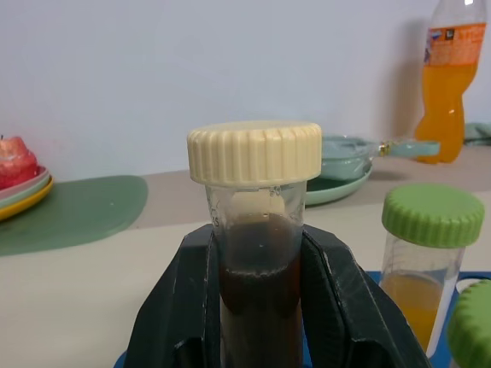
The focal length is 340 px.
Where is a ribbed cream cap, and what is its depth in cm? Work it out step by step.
Position in the image: (254, 154)
Edges: (189, 154), (320, 154)
Span in pixels = 320 − 189 = 131 px
Real span ≈ 3.0 cm
Distance from the camera = focal length × real span / span in pixels = 340 × 3.0 / 131 = 7.8 cm
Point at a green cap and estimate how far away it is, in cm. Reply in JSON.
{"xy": [431, 215], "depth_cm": 11.5}
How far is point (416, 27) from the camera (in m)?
0.480
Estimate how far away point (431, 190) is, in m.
0.128
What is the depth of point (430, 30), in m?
0.432
